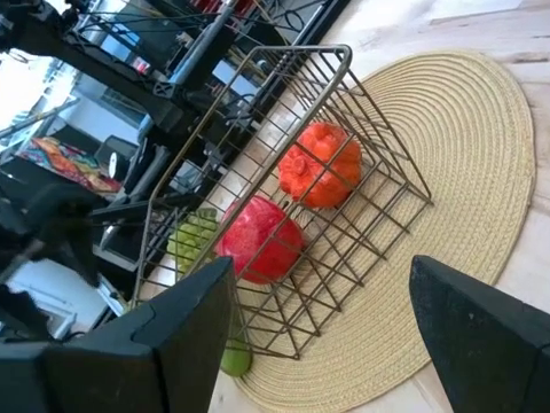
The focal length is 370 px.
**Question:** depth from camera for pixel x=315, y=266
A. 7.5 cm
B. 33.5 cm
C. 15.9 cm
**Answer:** B

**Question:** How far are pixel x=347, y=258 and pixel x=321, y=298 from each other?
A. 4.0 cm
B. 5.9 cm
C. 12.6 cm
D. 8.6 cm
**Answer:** A

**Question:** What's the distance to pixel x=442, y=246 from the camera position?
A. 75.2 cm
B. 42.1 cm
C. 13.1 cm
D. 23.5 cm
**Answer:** D

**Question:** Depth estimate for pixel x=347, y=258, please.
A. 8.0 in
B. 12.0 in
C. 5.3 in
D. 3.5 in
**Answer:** B

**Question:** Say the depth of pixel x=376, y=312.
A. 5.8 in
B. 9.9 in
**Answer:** B

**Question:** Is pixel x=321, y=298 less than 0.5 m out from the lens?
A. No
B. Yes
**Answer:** B

